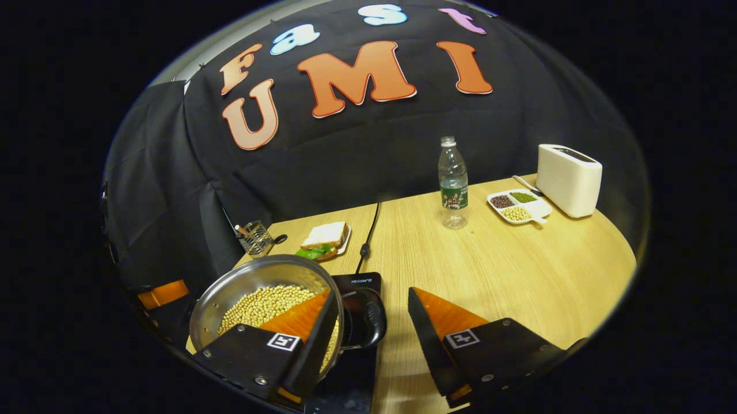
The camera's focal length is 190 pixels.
Q1. Point column 372, row 226 is how far from the camera in centimeters?
A1. The depth is 47.5 cm.

Q2. Point column 334, row 110 is how far from the camera in centimeters?
A2. The depth is 51.0 cm.

Q3. Point column 494, row 200 is how far from the camera in centimeters?
A3. The depth is 40.6 cm.

Q4. Point column 264, row 307 is how far from the camera in centimeters?
A4. The depth is 22.3 cm.

Q5. Point column 327, row 227 is how far from the camera in centimeters?
A5. The depth is 45.4 cm.

Q6. Point column 270, row 227 is how far from the camera in centimeters?
A6. The depth is 62.9 cm.

